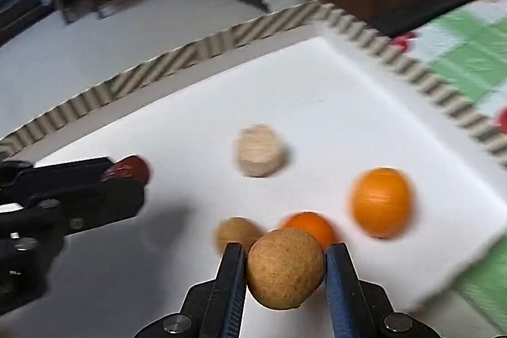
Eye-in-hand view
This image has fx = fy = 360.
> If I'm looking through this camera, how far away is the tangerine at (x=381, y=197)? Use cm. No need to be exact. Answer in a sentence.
The camera is 16 centimeters from the tangerine at (x=381, y=197).
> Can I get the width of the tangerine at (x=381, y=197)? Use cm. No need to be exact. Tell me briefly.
About 3 centimeters.
